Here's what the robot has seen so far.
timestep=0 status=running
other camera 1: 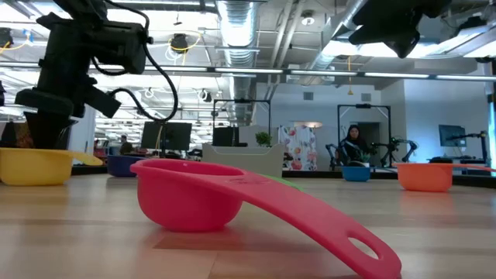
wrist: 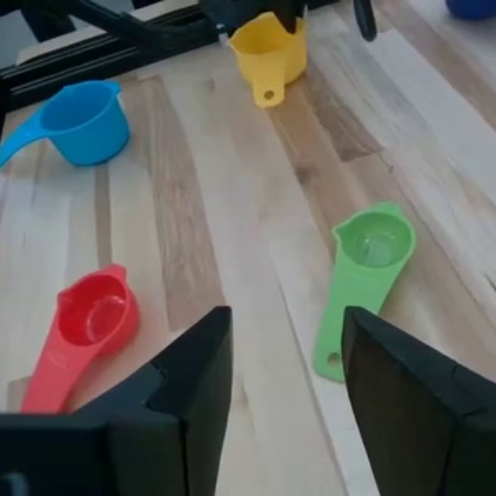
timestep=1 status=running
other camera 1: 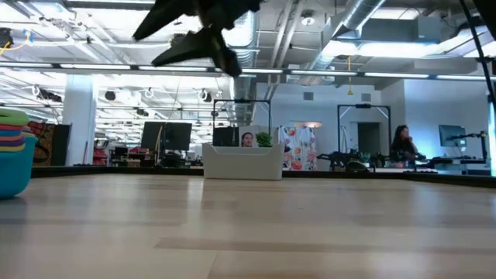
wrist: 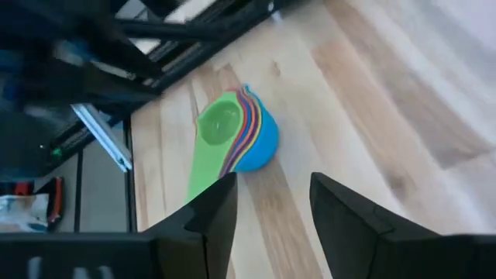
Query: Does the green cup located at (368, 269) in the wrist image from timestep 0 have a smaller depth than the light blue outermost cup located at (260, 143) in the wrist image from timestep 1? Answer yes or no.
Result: No.
